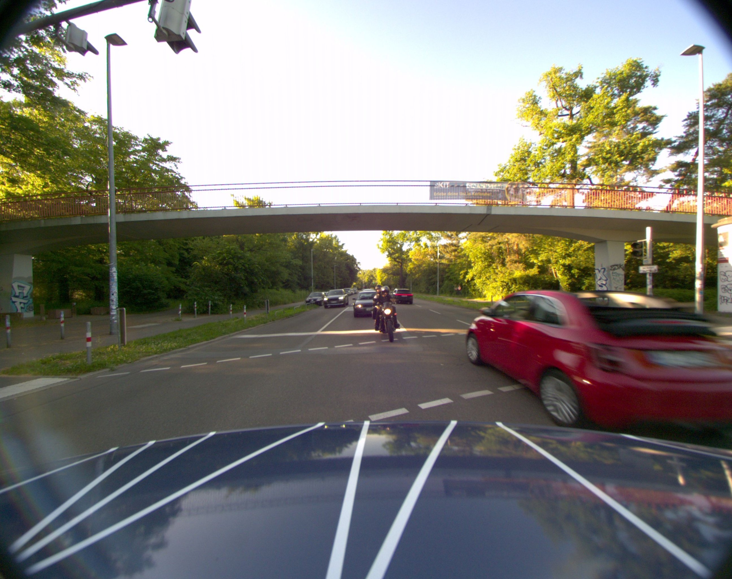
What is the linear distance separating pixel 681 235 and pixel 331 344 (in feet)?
65.9

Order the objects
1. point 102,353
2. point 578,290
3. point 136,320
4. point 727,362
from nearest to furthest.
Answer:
1. point 727,362
2. point 102,353
3. point 136,320
4. point 578,290

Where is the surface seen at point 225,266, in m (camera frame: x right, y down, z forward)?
(-11.01, -1.99, 19.95)

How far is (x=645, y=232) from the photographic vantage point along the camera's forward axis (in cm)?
1428

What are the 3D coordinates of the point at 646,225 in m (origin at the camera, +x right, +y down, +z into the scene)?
(14.63, -3.50, 13.46)

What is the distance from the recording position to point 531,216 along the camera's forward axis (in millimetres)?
13029

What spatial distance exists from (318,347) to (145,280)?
18.7m

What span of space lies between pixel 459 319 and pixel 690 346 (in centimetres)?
1218

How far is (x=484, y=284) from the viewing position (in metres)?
29.5

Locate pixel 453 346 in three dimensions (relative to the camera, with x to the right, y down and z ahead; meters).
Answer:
(2.39, 1.50, 7.16)

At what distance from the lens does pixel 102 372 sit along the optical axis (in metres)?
5.55

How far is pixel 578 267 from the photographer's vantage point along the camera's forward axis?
977 inches

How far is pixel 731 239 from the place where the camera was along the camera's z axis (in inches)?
408

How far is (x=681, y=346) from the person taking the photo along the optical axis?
6.14 feet

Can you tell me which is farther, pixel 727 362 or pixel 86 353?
pixel 86 353

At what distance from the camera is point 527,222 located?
13730mm

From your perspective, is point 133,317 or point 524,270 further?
point 524,270

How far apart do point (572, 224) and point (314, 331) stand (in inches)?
575

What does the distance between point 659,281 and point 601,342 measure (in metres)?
29.2

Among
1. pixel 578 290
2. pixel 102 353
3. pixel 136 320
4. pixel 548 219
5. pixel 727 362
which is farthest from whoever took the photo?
pixel 578 290

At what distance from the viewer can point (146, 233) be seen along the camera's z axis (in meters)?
14.6

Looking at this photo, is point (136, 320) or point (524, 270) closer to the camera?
point (136, 320)

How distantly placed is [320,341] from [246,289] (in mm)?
13305
